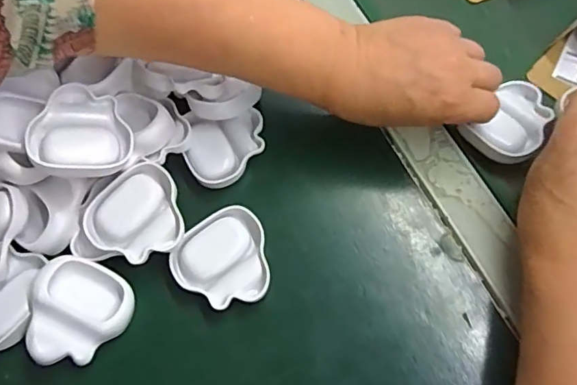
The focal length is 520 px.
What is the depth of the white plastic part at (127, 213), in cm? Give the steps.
Endpoints: (95, 247), (169, 173)
True size ≈ 6.9 cm
Apparent size = √((169 − 95)² + (247 − 173)²) = 105 px
Depth = focal length × true size ÷ apparent size = 520 × 6.9 ÷ 105 = 34.2 cm
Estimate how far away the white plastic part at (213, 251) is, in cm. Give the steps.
Endpoints: (223, 208), (223, 310)
True size ≈ 6.7 cm
Apparent size = 310 − 208 = 102 px
Depth = focal length × true size ÷ apparent size = 520 × 6.7 ÷ 102 = 34.2 cm
